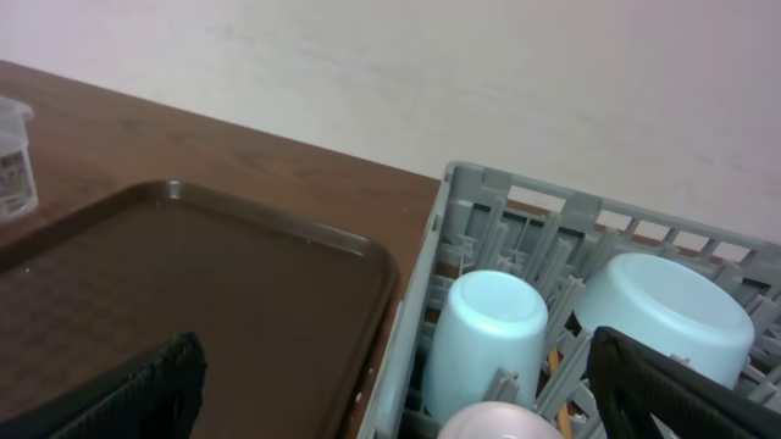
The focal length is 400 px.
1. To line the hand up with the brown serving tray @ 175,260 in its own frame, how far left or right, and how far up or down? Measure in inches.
left 7.5 and down 4.3
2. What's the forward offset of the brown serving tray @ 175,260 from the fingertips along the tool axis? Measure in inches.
9.1
